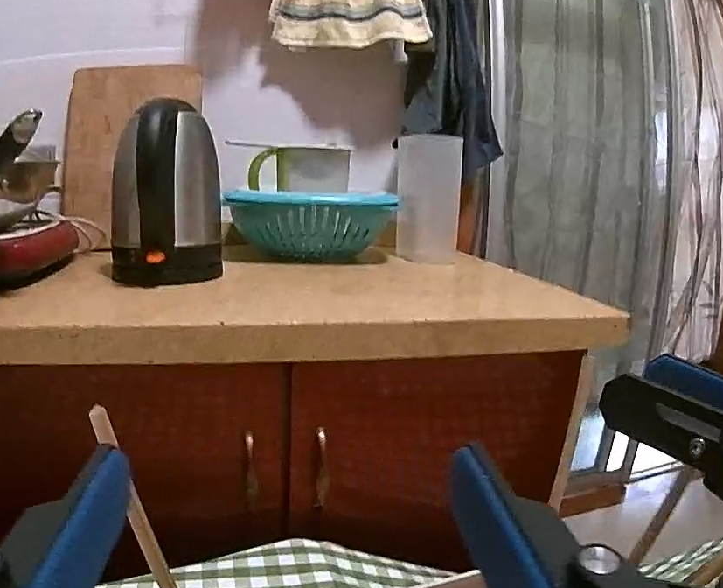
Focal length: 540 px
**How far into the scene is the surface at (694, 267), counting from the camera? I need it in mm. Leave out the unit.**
1728

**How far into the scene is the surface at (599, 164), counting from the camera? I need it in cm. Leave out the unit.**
152

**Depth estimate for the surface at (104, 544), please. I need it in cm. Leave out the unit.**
9

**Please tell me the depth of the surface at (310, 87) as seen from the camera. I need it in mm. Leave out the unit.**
1006

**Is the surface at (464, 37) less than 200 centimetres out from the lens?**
Yes

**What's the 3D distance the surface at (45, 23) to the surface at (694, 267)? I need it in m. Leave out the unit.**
2.10

